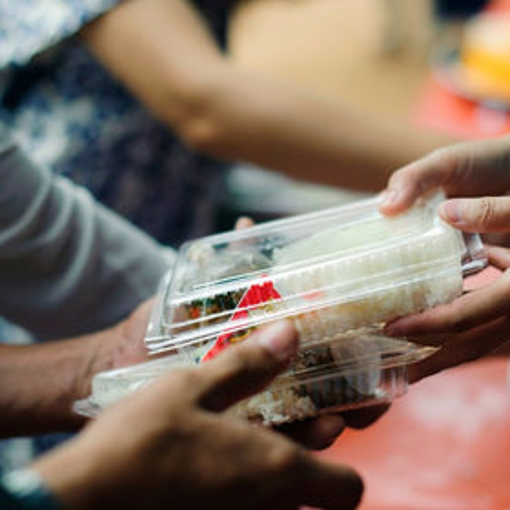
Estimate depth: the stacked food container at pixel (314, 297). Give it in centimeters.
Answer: Roughly 36.1 centimeters
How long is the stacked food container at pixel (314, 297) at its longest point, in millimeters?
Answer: Roughly 200 millimeters
